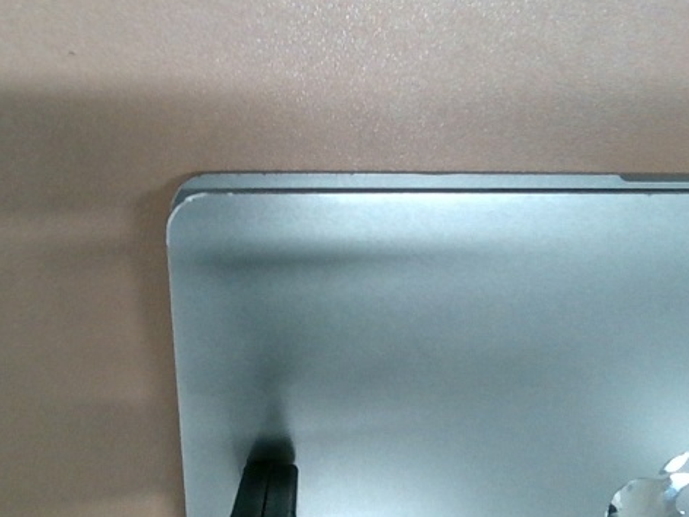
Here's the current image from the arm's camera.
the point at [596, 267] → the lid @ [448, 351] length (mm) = 50
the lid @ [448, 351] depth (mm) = 173
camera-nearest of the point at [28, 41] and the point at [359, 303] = point at [28, 41]
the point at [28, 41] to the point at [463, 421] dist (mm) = 161
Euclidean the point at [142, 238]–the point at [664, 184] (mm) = 150
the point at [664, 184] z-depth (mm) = 172
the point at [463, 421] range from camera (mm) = 183
